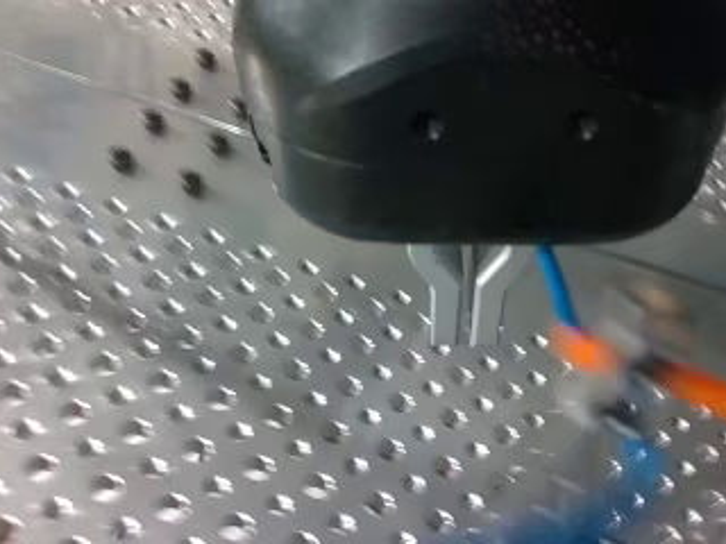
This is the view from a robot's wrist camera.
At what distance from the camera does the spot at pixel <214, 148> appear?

Estimated at 32.4 centimetres.

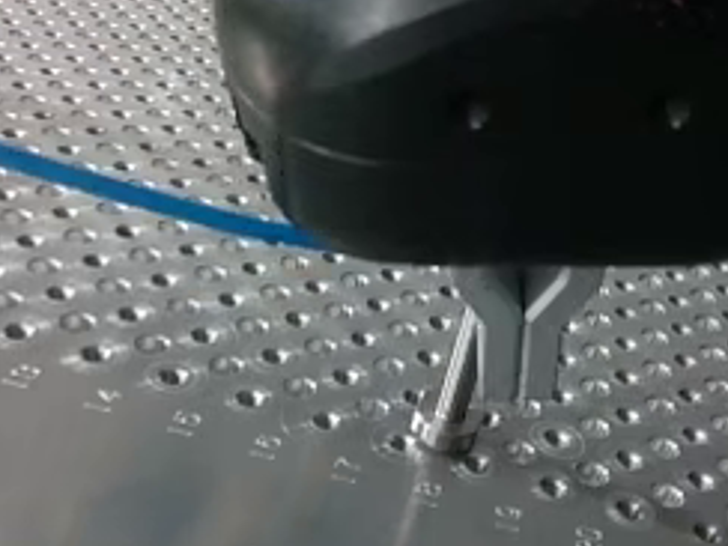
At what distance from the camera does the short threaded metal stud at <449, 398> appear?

Estimated at 22.5 centimetres.

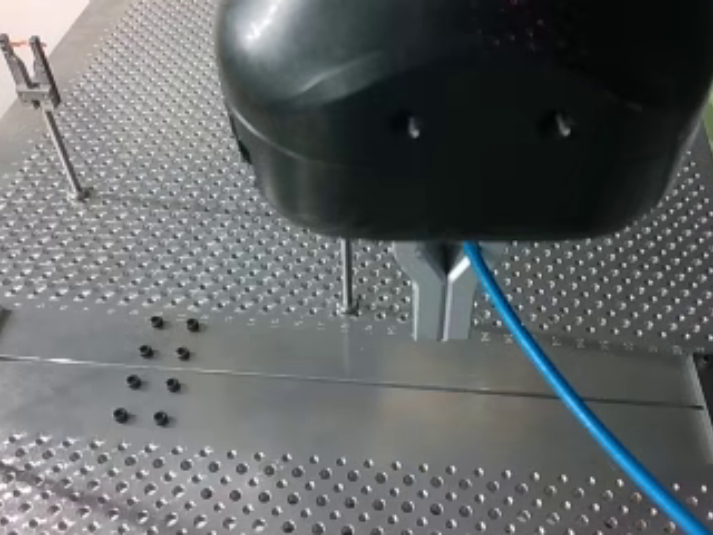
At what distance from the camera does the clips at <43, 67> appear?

Estimated at 59.0 centimetres.

